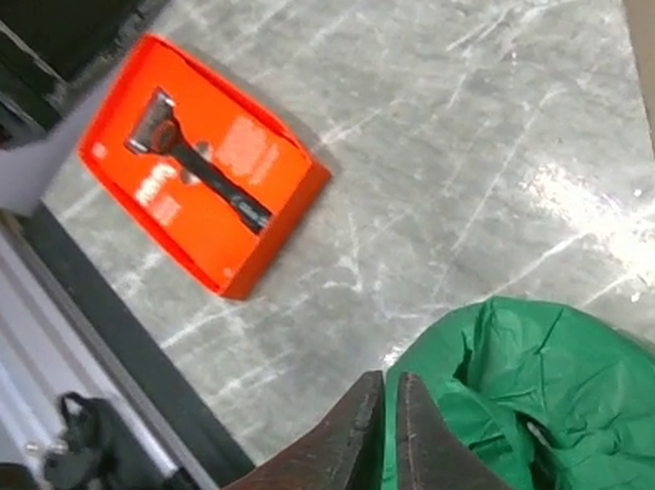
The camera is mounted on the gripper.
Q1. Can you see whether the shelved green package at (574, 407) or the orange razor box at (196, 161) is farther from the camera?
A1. orange razor box

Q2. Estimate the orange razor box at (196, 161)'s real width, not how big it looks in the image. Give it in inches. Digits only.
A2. 4.2

